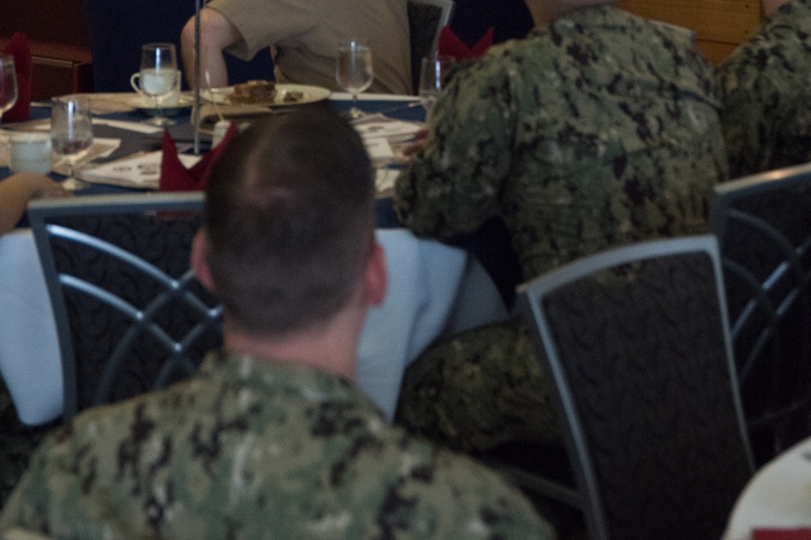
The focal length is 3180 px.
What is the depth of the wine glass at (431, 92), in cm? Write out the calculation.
Endpoints: (446, 57), (426, 125)
True size ≈ 12.4 cm
Apparent size = sqrt((446 - 426)^2 + (125 - 57)^2) = 71 px
Depth = focal length * true size / apparent size = 3180 * 12.4 / 71 = 555.4 cm
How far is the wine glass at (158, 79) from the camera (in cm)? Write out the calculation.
Endpoints: (160, 42), (160, 126)
True size ≈ 15.4 cm
Apparent size = 126 - 42 = 84 px
Depth = focal length * true size / apparent size = 3180 * 15.4 / 84 = 583.0 cm
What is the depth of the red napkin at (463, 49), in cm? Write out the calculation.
Endpoints: (438, 41), (492, 44)
True size ≈ 10.1 cm
Apparent size = sqrt((492 - 438)^2 + (44 - 41)^2) = 54 px
Depth = focal length * true size / apparent size = 3180 * 10.1 / 54 = 594.8 cm
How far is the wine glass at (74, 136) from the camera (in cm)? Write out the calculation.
Endpoints: (73, 95), (73, 178)
True size ≈ 13.4 cm
Apparent size = 178 - 95 = 83 px
Depth = focal length * true size / apparent size = 3180 * 13.4 / 83 = 513.4 cm
